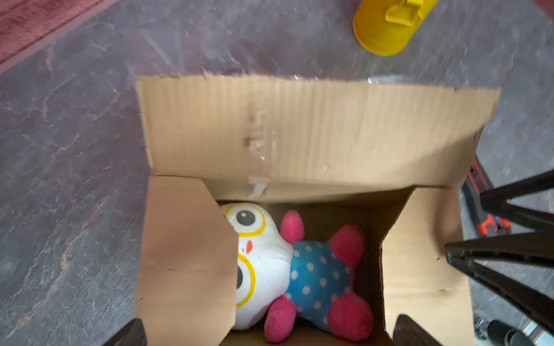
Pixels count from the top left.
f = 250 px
The soft plush toy @ x=286, y=271 is farther from the camera than the spot at x=430, y=303 by 7 cm.
In this image, the depth of the spot at x=423, y=116 is roughly 17 cm.
Of the spot at x=1, y=53 and the spot at x=423, y=167, nearest the camera position is the spot at x=423, y=167.
The actual distance between the spot at x=305, y=24 and the soft plush toy @ x=286, y=271 is close to 35 cm.
Measured in 3D, the distance from the spot at x=423, y=167 to the spot at x=423, y=116 is 4 cm.
Along the camera's viewing axis, the spot at x=260, y=218 is 26 cm out.
Of the spot at x=41, y=186 and the spot at x=305, y=24, the one in front from the camera's view is the spot at x=41, y=186.
